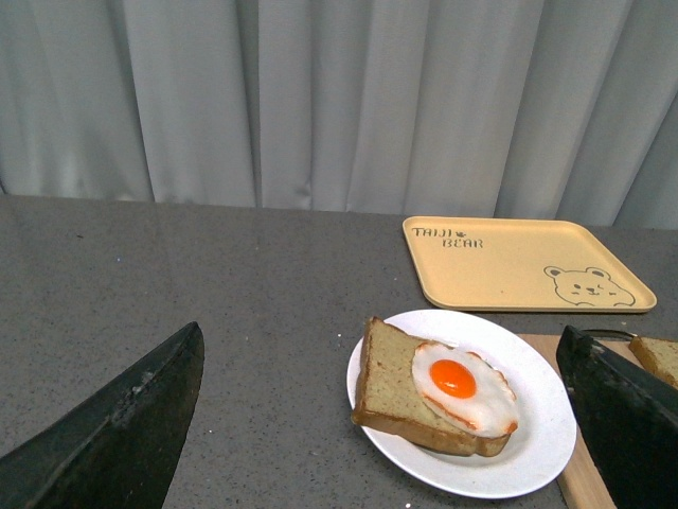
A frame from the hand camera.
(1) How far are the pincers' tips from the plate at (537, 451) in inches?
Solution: around 12.7 in
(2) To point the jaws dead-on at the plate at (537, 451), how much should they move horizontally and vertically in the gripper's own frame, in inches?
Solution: right 6.1 in / down 9.6 in
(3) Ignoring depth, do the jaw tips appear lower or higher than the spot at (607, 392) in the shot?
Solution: higher
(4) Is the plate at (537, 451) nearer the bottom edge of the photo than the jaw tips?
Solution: yes
